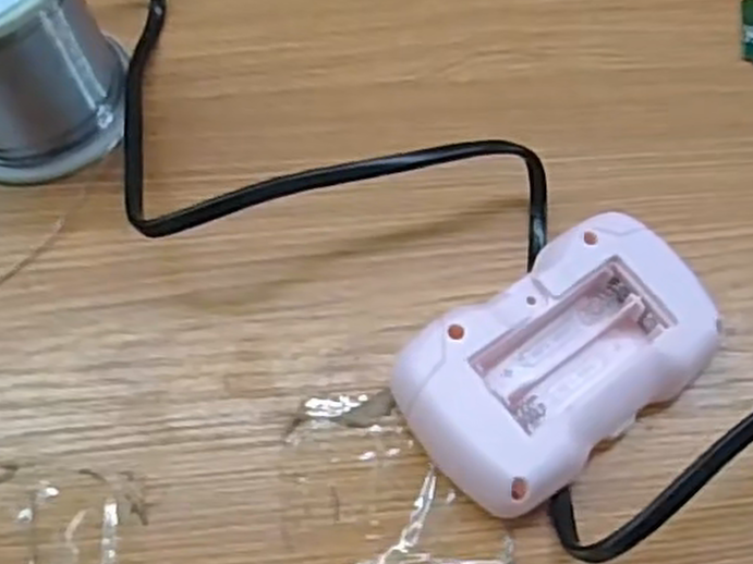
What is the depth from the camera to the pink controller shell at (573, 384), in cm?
23.3
